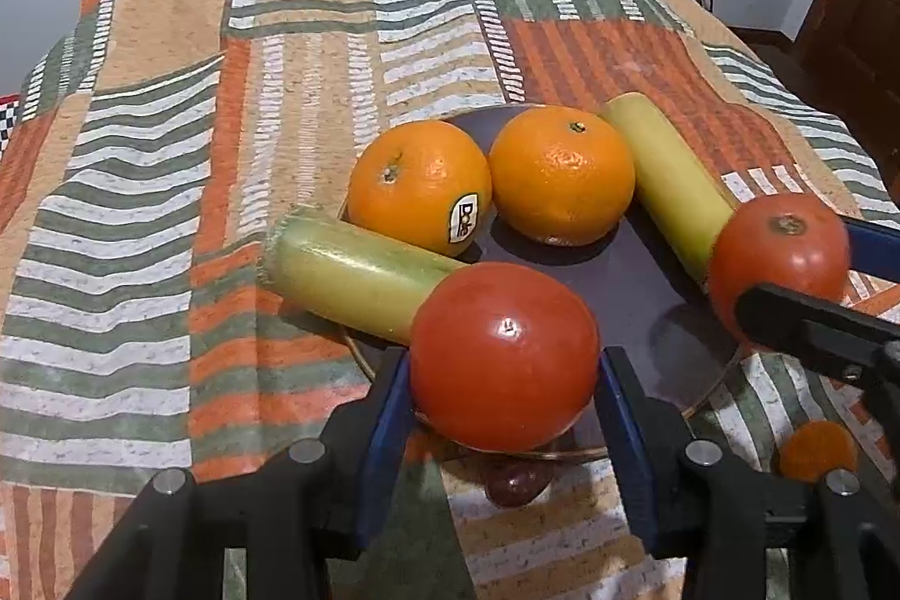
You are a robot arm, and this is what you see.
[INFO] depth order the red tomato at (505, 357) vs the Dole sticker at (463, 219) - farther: the Dole sticker
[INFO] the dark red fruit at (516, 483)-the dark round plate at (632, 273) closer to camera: the dark red fruit
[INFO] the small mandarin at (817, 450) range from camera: 0.151 m
